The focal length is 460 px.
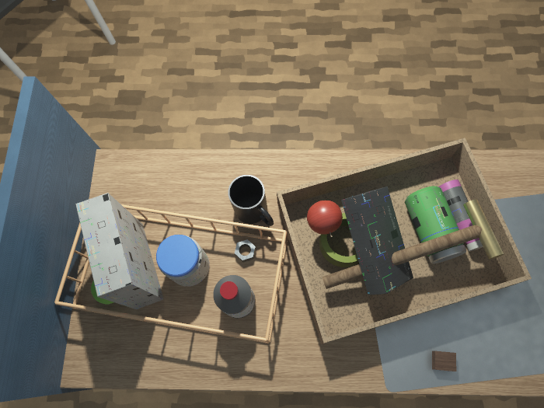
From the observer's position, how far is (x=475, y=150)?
3.305 feet

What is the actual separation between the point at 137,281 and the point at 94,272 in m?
0.072

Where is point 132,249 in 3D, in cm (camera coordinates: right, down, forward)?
(-24.9, 8.2, 82.7)

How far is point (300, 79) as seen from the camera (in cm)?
191.6

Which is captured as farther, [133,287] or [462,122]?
[462,122]

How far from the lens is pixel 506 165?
993 mm

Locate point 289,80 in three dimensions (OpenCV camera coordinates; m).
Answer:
(0.073, -0.512, 1.917)

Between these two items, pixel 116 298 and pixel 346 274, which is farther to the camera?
pixel 346 274

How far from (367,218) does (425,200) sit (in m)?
0.145

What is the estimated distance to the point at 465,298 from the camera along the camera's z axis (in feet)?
2.735

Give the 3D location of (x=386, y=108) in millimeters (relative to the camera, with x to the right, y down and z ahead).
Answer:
(462, -385, 1856)

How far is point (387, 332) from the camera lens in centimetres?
89.2

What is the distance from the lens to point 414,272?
0.924 metres

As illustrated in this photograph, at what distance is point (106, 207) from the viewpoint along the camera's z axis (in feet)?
2.600

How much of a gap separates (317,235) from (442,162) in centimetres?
31.9

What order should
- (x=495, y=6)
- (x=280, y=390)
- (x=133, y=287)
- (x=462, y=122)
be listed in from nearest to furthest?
(x=133, y=287) → (x=280, y=390) → (x=462, y=122) → (x=495, y=6)

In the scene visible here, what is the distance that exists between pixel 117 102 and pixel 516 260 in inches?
63.45

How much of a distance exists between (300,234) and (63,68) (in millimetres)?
1533

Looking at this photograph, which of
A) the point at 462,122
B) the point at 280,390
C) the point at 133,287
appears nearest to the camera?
the point at 133,287

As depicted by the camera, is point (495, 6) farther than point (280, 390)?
Yes

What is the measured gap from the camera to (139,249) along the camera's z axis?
34.63 inches

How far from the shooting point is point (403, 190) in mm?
981

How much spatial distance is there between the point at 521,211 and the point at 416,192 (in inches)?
9.57
